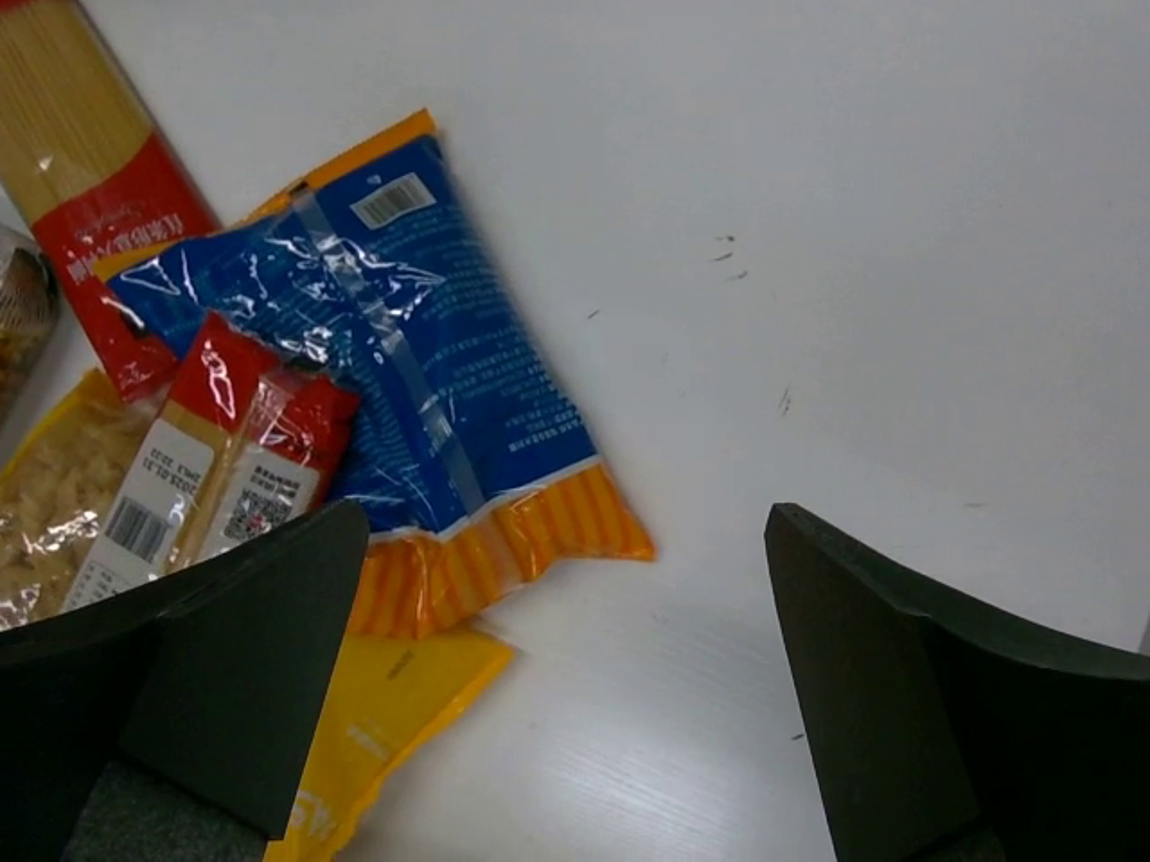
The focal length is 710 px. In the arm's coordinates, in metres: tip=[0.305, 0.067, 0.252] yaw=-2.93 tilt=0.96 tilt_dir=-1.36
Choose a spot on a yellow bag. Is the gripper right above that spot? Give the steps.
Yellow bag: at (398, 692)
Going straight down, the gripper lands at: (580, 499)
Gap right in the image ≈ -0.089 m
Gap up in the image ≈ -0.094 m
Image right, in the arm's axes = (cos(yaw), sin(yaw)) = (cos(-2.93), sin(-2.93)) = (-0.978, -0.210)
Image up, in the arm's axes = (-sin(yaw), cos(yaw)) = (0.210, -0.978)
Move = gap right × image right + gap up × image up = -0.089 × (-0.978, -0.210) + (-0.094) × (0.210, -0.978) = (0.067, 0.111) m
New position = tip + move = (0.305, 0.067) + (0.067, 0.111) = (0.372, 0.178) m
Distance to move = √(0.067² + 0.111²) = 0.130 m
Lined up (within 0.02 m)? 0.130 ≥ 0.02, so no
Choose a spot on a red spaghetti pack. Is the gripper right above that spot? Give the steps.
Red spaghetti pack: at (241, 449)
Going straight down, the gripper lands at: (580, 499)
Gap right in the image ≈ -0.146 m
Gap up in the image ≈ 0.021 m
Image right, in the arm's axes = (cos(yaw), sin(yaw)) = (cos(-2.93), sin(-2.93)) = (-0.978, -0.210)
Image up, in the arm's axes = (-sin(yaw), cos(yaw)) = (0.210, -0.978)
Move = gap right × image right + gap up × image up = -0.146 × (-0.978, -0.210) + 0.021 × (0.210, -0.978) = (0.147, 0.010) m
New position = tip + move = (0.305, 0.067) + (0.147, 0.010) = (0.452, 0.077) m
Distance to move = √(0.147² + 0.010²) = 0.147 m
Lined up (within 0.02 m)? 0.147 ≥ 0.02, so no
